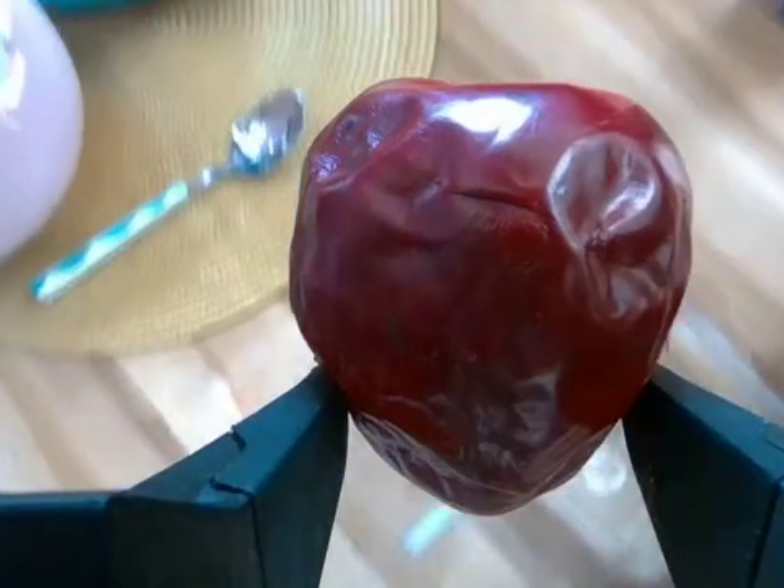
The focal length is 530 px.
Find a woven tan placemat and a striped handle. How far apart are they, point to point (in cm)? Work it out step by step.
Woven tan placemat: at (180, 59), depth: about 30.4 cm
Striped handle: at (110, 242), depth: about 28.6 cm
Difference across the image: about 11.1 cm
Depth difference = 30.4 - 28.6 = 1.8 cm
Total distance = sqrt(difference across the image^2 + depth difference^2) = sqrt(11.1^2 + 1.8^2) = 11.2 cm
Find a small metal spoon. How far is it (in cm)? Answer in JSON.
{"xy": [267, 129], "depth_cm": 28.0}
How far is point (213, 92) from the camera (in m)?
0.30
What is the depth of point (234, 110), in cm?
29.6
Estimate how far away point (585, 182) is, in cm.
7.0
